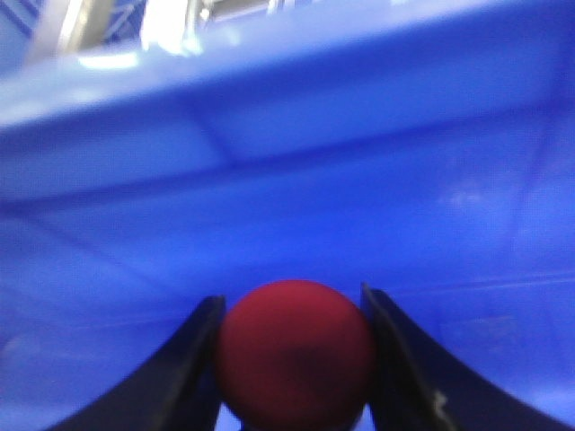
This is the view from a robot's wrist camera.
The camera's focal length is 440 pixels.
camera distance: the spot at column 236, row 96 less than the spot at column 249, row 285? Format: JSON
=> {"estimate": true}
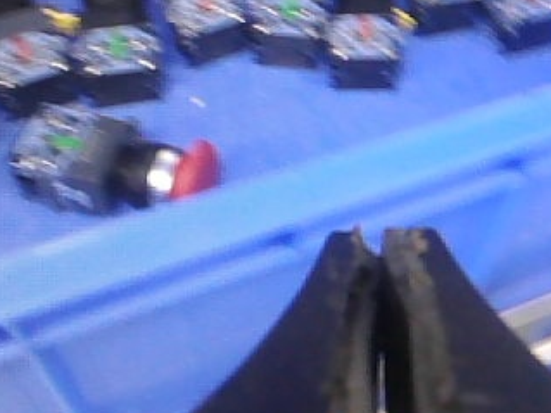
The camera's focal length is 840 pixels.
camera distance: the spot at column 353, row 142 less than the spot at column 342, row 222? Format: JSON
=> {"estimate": false}
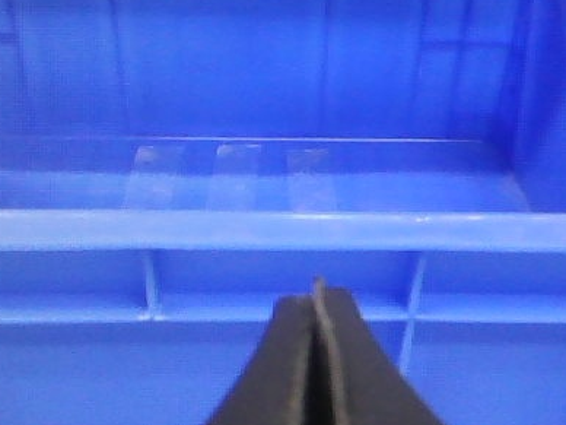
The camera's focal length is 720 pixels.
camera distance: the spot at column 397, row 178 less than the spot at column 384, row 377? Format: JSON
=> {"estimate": false}
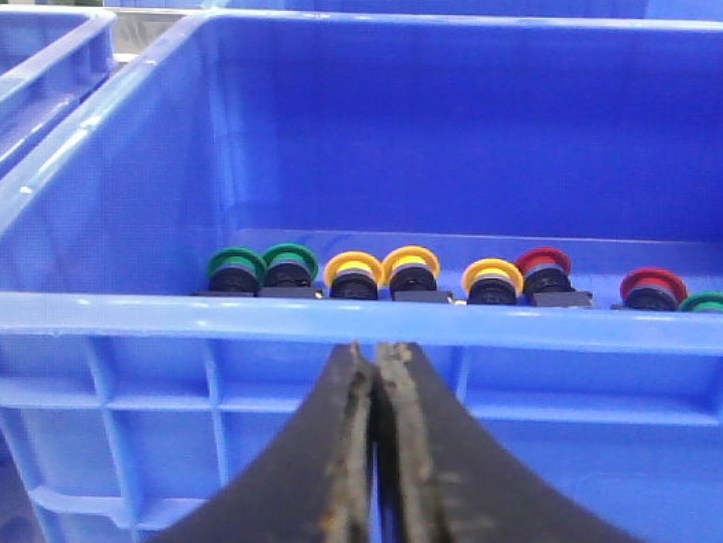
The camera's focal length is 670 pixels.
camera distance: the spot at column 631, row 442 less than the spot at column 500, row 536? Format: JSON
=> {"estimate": false}
